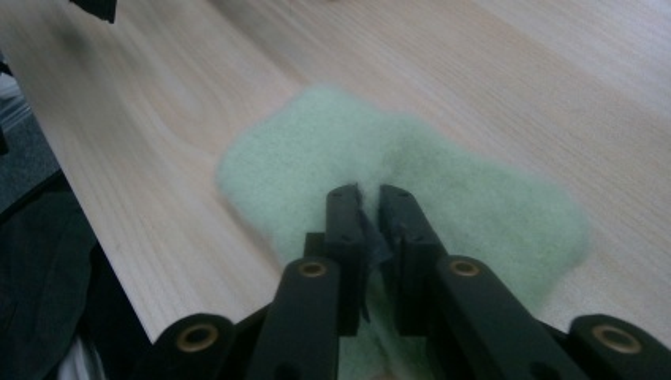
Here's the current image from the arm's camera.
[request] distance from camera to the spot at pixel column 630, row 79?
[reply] ~5 inches
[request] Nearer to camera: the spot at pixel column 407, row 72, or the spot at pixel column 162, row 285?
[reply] the spot at pixel column 162, row 285
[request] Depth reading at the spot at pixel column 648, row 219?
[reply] ~4 inches
